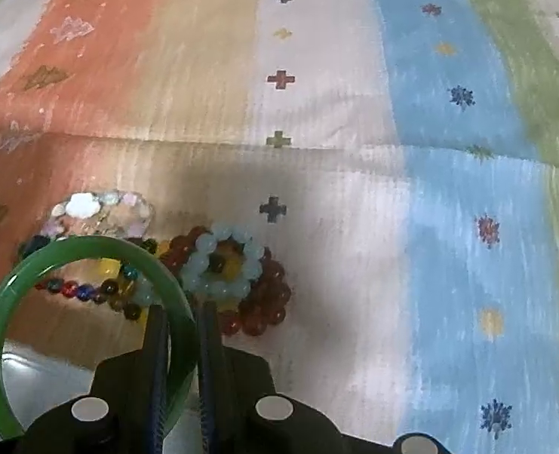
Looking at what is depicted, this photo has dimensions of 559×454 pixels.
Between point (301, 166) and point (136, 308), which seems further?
point (301, 166)

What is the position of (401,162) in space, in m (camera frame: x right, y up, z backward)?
(0.081, 0.041, -0.295)

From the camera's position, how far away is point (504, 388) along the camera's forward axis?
0.233 m

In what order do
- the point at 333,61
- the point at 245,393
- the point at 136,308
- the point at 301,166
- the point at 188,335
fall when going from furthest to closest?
the point at 333,61 > the point at 301,166 > the point at 136,308 > the point at 188,335 > the point at 245,393

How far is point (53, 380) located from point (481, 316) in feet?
0.754

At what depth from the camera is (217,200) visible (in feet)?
0.922

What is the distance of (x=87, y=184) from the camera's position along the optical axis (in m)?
0.280

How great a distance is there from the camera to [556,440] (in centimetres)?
21.7

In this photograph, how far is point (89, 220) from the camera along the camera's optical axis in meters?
0.267

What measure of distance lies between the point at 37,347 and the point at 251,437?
0.200m

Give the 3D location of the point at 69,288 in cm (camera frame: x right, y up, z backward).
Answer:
(-11.8, -3.6, -24.3)

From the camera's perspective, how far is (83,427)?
0.222 feet

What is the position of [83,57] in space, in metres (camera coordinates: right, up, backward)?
(-0.157, 0.140, -0.338)

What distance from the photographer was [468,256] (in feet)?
0.892

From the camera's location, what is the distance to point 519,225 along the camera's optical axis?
0.284 metres

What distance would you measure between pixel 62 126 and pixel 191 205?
0.391ft

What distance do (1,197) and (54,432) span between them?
0.845 ft

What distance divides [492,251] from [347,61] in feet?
0.587

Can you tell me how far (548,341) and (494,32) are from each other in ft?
0.942

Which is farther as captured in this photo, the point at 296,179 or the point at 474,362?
the point at 296,179

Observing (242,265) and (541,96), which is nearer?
(242,265)

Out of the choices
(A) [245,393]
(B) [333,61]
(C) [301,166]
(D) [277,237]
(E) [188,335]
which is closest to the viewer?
(A) [245,393]

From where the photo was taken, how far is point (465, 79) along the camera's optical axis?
34.3 cm
